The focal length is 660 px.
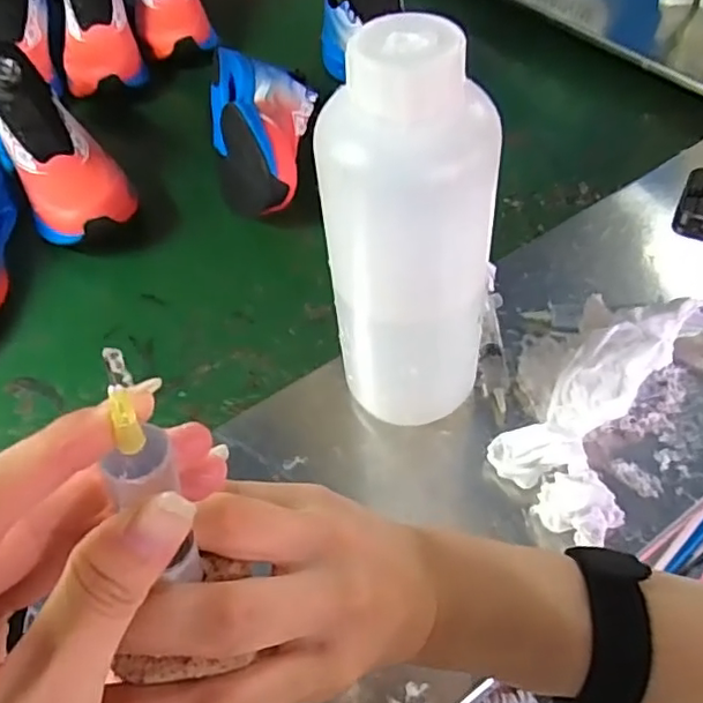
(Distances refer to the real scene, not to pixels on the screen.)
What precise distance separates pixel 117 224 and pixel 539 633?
0.55m

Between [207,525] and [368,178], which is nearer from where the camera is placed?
[207,525]

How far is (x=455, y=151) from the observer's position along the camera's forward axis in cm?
30.8

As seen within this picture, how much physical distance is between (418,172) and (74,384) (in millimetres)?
365

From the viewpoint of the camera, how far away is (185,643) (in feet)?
0.57

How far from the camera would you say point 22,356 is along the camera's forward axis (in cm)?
56.5

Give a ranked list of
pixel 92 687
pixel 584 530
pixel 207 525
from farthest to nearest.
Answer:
pixel 584 530 → pixel 207 525 → pixel 92 687

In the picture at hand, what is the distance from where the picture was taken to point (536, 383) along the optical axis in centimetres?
46.7

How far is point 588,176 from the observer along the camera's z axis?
67.2 centimetres

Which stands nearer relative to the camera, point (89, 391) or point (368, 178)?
point (368, 178)

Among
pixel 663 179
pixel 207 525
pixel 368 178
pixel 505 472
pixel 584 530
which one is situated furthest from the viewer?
pixel 663 179

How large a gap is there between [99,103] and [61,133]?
185mm

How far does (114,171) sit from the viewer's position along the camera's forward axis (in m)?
0.65

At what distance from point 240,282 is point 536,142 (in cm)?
37.8

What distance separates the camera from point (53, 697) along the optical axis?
14.1 centimetres

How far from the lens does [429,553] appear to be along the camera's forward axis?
268 millimetres

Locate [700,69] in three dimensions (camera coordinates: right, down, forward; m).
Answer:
(0.438, -0.354, 0.840)

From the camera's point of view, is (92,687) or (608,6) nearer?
(92,687)

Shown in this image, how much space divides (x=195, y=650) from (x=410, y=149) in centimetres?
22.4

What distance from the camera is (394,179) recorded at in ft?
1.04

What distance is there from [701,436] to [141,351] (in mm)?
433

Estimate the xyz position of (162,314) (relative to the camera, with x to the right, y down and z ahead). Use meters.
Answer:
(-0.169, -0.033, 0.591)

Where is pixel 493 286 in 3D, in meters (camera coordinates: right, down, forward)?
(0.110, -0.050, 0.517)
